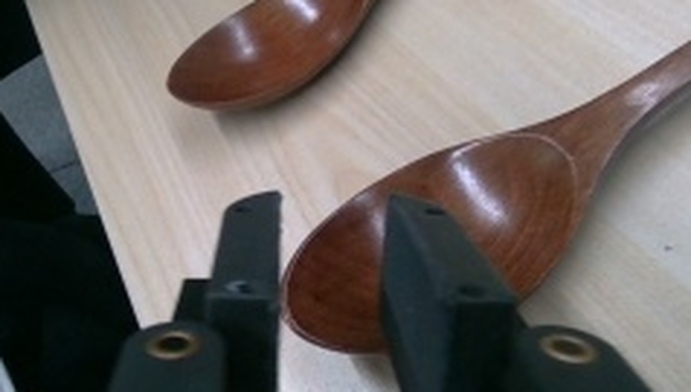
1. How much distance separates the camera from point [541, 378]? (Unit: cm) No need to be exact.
7 centimeters.
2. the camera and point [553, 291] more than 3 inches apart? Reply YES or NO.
YES.
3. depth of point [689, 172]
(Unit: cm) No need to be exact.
13 centimeters.
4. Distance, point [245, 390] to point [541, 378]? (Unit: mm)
33 millimeters.
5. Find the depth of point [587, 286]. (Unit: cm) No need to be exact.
13 centimeters.
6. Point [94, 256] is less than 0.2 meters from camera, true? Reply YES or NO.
NO.
